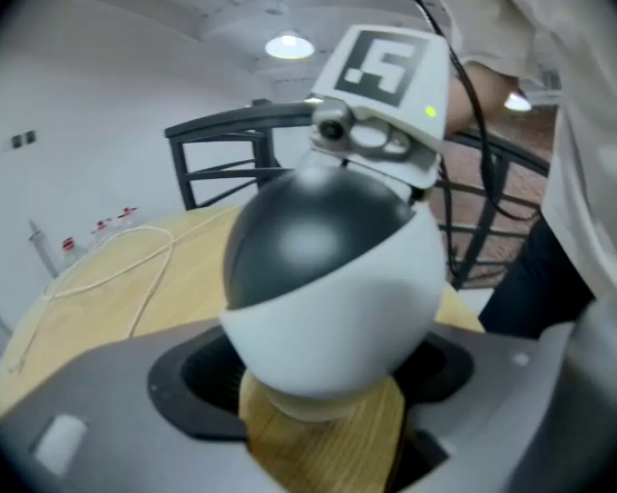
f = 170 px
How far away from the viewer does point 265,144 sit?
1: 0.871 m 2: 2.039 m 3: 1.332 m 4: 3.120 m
3
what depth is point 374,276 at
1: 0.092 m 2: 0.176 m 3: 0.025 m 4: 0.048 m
4
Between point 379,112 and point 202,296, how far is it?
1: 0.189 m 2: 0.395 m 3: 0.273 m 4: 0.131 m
1
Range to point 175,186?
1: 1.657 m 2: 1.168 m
1
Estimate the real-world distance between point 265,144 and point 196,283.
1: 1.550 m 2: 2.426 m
1
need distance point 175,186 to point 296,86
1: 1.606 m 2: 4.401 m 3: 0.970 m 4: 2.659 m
2
